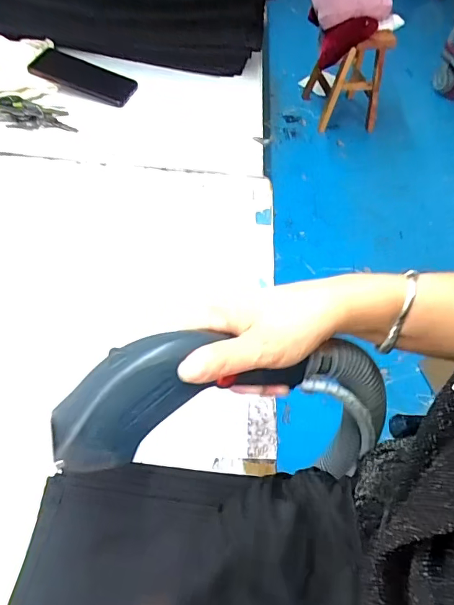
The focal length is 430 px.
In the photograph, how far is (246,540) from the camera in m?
0.271

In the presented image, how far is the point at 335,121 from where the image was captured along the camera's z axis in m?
2.329

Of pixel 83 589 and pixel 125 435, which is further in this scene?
pixel 83 589

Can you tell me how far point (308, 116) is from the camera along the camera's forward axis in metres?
2.479

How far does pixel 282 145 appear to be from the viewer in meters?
2.164

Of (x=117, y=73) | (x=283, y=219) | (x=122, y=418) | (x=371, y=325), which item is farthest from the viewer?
(x=283, y=219)

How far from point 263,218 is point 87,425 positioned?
0.400 meters

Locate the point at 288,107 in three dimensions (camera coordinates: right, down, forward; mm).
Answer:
(351, -1121, 2489)

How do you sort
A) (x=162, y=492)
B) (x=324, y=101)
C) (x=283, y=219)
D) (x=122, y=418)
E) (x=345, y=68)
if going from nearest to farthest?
(x=122, y=418) < (x=162, y=492) < (x=283, y=219) < (x=345, y=68) < (x=324, y=101)

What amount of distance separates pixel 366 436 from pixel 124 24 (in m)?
0.749

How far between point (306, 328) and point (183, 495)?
18.0 cm

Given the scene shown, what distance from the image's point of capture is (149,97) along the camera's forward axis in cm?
76.8

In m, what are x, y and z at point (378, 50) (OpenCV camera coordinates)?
(0.736, -1.229, 2.111)

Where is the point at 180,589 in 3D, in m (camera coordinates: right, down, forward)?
(-0.035, 0.219, 0.330)

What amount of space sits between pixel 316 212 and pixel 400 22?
40.98 inches

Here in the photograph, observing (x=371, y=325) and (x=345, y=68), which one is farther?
(x=345, y=68)

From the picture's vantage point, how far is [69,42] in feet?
2.604

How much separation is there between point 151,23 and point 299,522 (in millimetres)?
777

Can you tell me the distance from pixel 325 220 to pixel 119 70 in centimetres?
134.3

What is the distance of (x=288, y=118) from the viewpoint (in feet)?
7.863

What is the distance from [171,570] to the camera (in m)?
0.338

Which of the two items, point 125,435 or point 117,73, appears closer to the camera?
point 125,435

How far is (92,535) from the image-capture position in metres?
0.347
